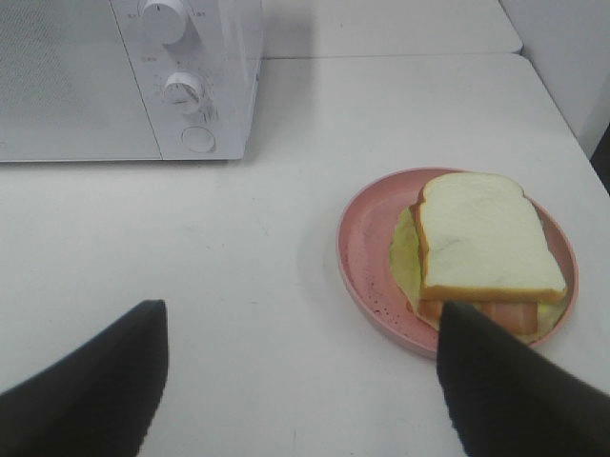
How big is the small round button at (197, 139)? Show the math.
Physical span ≈ 3.6 cm
Edge pixels: (182, 139), (214, 139)
Span in the image = 214 - 182 = 32 px
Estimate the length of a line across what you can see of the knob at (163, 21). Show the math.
Physical span ≈ 3.7 cm
Edge pixels: (142, 21), (187, 21)
Span in the image = 187 - 142 = 45 px
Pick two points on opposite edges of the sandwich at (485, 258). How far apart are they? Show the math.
Physical span ≈ 12.6 cm
Edge pixels: (404, 292), (544, 234)
Span in the image = sqrt((544 - 404)^2 + (292 - 234)^2) = 152 px
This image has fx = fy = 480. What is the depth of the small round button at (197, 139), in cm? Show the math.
Distance from the camera = focal length * physical span / span in the image = 480 * 3.6 / 32 = 54.0 cm
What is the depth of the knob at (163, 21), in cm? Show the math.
Distance from the camera = focal length * physical span / span in the image = 480 * 3.7 / 45 = 39.5 cm
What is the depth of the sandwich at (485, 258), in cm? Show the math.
Distance from the camera = focal length * physical span / span in the image = 480 * 12.6 / 152 = 39.8 cm
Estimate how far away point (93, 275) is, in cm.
45.9
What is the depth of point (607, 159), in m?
0.584
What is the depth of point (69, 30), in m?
0.431
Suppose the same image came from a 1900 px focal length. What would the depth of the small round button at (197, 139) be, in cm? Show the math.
Distance from the camera = focal length * physical span / span in the image = 1900 * 3.6 / 32 = 213.8 cm
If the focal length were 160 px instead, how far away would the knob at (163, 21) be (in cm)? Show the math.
Distance from the camera = focal length * physical span / span in the image = 160 * 3.7 / 45 = 13.2 cm
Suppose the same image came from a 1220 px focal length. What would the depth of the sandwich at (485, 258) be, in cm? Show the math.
Distance from the camera = focal length * physical span / span in the image = 1220 * 12.6 / 152 = 101.1 cm
